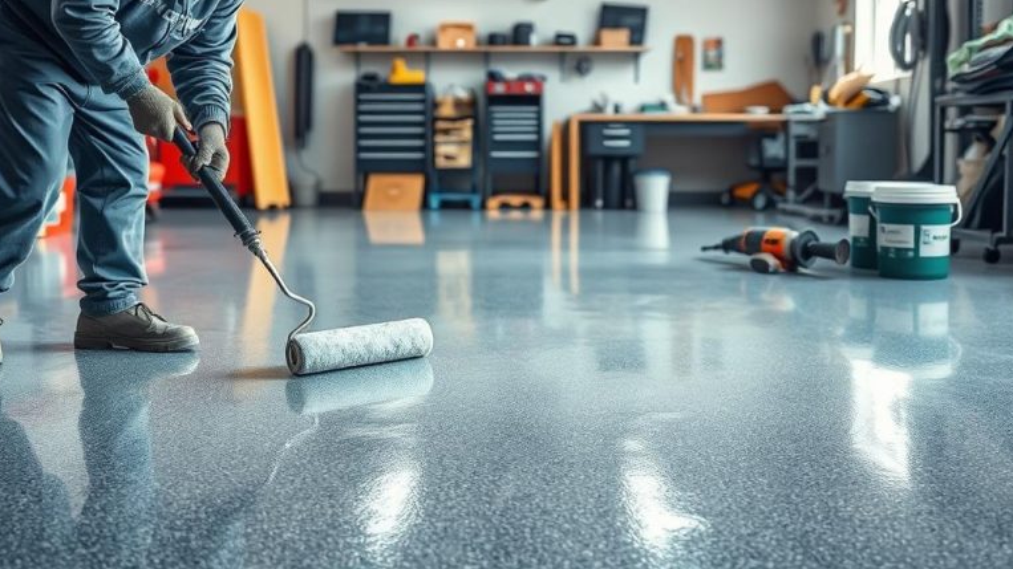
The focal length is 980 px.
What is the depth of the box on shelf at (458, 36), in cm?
895.3
